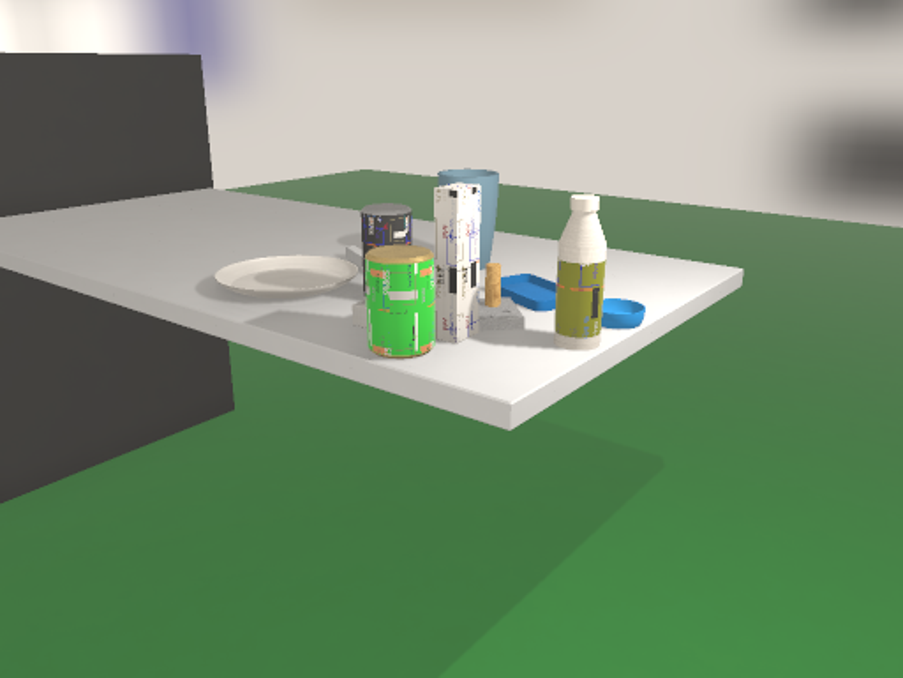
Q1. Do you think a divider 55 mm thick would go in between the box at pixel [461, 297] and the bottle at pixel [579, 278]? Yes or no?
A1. Yes

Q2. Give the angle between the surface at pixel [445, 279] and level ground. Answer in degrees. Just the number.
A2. 90

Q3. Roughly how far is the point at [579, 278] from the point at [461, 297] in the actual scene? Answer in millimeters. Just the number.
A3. 133

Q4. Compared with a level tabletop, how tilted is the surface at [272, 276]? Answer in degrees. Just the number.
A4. 2

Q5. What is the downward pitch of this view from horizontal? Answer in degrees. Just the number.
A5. 19

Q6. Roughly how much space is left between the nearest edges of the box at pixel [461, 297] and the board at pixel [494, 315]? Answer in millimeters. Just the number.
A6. 7

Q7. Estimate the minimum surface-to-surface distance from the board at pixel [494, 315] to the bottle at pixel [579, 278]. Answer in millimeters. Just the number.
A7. 48

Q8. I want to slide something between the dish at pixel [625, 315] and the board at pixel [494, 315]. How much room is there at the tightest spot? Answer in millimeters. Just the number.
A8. 85

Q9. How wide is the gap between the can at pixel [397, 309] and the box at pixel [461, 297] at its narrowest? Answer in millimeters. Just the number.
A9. 12

